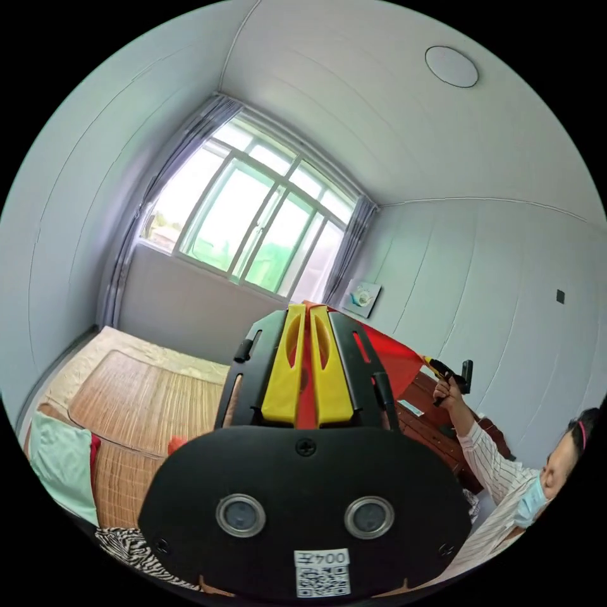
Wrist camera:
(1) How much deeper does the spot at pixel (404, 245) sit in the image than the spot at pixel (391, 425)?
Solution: 2.08 meters
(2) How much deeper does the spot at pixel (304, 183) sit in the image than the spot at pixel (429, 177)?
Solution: 0.67 meters
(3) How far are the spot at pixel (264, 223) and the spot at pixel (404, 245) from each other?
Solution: 1.90 meters
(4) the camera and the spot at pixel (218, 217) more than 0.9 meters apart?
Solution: Yep
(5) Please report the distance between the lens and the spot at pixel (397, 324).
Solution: 1.90 meters
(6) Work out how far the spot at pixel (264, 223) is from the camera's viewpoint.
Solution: 2.15 meters
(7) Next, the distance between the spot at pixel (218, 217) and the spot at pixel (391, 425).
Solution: 2.39 meters
